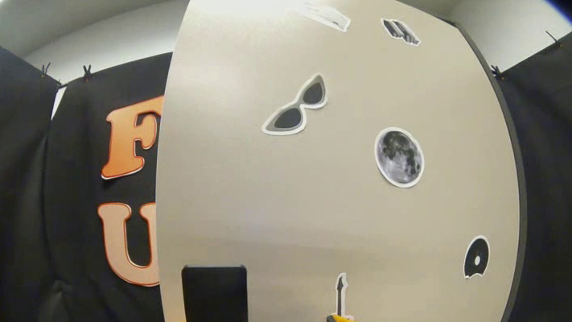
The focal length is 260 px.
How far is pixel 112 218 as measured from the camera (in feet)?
2.268

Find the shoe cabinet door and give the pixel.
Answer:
(307, 233)

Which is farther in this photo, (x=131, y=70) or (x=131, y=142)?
(x=131, y=70)

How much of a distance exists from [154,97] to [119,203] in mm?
440

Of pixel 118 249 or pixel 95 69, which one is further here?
pixel 95 69

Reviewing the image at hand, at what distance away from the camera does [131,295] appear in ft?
2.044

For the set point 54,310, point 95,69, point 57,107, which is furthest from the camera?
point 95,69

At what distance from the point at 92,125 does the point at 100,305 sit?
0.766 meters

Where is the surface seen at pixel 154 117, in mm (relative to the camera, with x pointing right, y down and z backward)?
(-434, -185, -804)

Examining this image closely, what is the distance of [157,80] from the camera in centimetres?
86.8

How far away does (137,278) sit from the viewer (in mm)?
635

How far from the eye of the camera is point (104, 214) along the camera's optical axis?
0.696 metres

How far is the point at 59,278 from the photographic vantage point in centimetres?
57.4

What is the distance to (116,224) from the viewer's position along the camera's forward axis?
68.6cm

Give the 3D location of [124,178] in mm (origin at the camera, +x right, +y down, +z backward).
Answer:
(-514, 41, -732)

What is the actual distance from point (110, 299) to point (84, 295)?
0.377 feet

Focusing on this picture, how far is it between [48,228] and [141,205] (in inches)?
16.15

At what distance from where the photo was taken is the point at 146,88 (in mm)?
856
